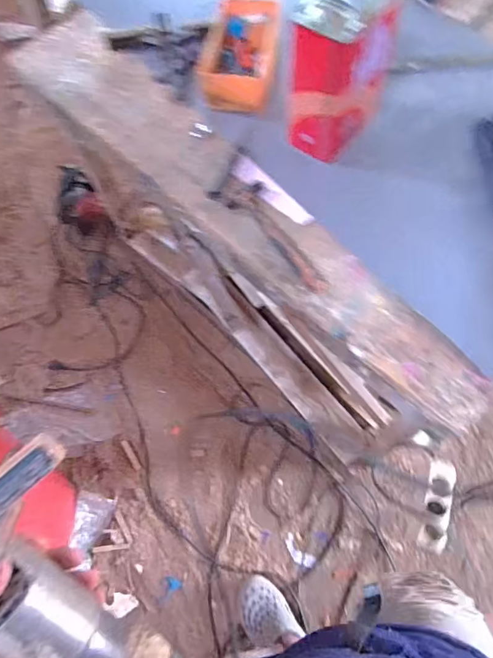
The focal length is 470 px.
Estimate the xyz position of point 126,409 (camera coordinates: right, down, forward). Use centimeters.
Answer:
(-40.4, 27.1, 158.1)

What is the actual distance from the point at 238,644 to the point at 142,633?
3.684ft

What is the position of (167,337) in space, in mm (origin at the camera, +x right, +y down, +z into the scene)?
(-279, 30, 1659)

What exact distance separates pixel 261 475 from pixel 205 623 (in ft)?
1.423

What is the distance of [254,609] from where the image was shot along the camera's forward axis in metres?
1.282

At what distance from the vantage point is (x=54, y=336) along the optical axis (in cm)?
171.2

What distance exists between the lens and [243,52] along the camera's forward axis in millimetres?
1004

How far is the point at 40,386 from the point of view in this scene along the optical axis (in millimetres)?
1614

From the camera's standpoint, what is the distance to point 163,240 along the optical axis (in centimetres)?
162.9

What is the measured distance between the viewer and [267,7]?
96.8 centimetres

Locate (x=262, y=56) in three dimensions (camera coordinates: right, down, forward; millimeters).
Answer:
(33, -556, 965)

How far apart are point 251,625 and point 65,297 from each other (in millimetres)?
1272

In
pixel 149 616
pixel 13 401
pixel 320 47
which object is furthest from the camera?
pixel 13 401

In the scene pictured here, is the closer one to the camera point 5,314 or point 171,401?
point 171,401

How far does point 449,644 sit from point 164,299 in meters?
1.359

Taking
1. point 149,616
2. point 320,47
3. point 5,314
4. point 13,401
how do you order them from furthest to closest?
point 5,314, point 13,401, point 149,616, point 320,47

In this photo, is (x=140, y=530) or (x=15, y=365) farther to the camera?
(x=15, y=365)

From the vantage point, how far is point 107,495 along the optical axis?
1.460 meters

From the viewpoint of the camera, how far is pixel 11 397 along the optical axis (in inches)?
61.92

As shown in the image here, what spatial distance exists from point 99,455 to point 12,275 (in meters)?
0.834

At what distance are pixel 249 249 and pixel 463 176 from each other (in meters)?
0.392

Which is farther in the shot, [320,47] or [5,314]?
[5,314]

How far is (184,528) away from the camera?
4.688ft
